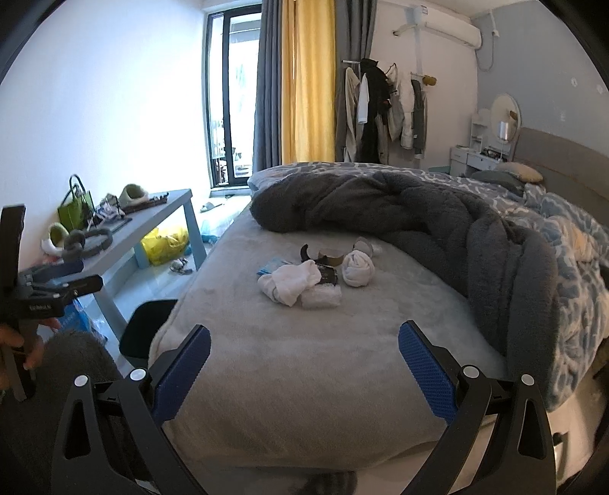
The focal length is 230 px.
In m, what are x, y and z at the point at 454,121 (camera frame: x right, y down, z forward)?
(1.582, -1.440, 1.786)

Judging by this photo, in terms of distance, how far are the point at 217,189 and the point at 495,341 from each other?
2.67 metres

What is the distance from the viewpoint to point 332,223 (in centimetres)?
65.0

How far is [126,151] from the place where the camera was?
1.03 metres

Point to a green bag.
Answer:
(75, 211)

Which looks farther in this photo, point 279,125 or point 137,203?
point 279,125

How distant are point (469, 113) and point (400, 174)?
92.65 inches

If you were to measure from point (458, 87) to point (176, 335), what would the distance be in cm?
293.2

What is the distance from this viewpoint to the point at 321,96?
1.72m

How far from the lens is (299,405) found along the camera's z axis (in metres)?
0.22

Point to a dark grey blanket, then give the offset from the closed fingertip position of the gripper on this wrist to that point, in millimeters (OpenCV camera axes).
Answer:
(438,213), offset (290, -131, 315)

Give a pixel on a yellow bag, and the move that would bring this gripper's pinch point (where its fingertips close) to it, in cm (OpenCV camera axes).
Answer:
[165,244], offset (-85.6, -11.7, 112.4)

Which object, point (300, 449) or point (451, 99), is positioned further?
point (451, 99)

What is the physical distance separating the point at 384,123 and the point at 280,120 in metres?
0.92

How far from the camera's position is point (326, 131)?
188.2cm

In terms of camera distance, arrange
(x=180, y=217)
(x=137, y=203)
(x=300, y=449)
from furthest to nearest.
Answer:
(x=180, y=217), (x=137, y=203), (x=300, y=449)

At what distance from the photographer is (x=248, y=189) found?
2.38m

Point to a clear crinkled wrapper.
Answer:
(320, 296)

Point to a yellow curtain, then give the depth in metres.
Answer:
[308,80], 1.621 metres

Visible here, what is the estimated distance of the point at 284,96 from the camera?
1.69 meters

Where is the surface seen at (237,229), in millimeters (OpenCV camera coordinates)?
(-182, -75, 612)

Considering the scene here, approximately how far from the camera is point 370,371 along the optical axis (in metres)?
0.25
